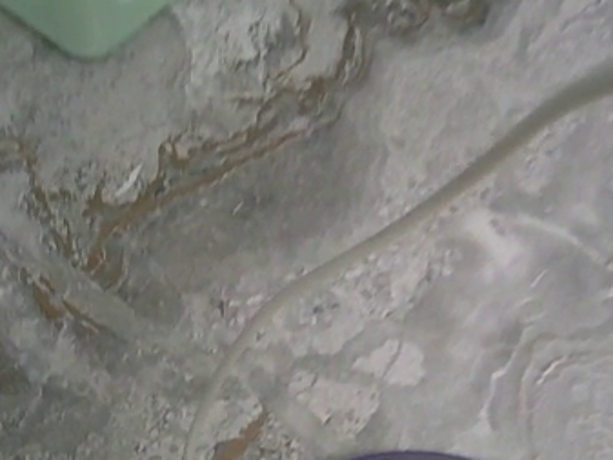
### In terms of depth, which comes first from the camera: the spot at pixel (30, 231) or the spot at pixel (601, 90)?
the spot at pixel (30, 231)

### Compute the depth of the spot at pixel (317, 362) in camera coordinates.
around 0.16 m

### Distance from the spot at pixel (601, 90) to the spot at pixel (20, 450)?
around 0.19 m

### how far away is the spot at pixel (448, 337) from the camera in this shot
around 0.17 m

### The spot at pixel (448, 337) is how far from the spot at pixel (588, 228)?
around 0.06 m

